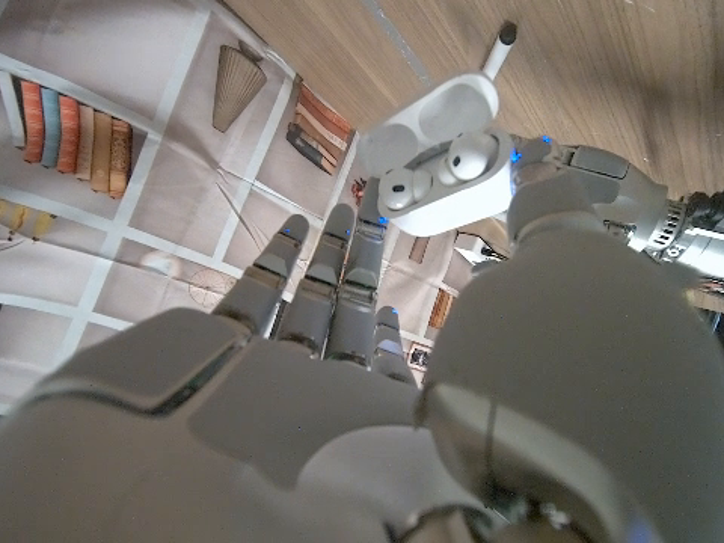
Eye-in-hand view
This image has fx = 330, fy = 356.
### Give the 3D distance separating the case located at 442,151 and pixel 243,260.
Best guess: 58.0 cm.

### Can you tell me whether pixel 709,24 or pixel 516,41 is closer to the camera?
Pixel 709,24 is closest.

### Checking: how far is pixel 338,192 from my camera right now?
I'd say 72.3 cm.

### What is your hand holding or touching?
A white earbud case

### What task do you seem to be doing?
Handling an open earbud case

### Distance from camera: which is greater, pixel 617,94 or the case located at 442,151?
Pixel 617,94 is the more distant one.

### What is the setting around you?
There is a wood-grain surface next to a sheet printed with shelves and books.

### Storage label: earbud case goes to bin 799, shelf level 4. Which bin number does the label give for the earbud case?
The label says it goes to bin 799.

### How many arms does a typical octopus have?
Eight

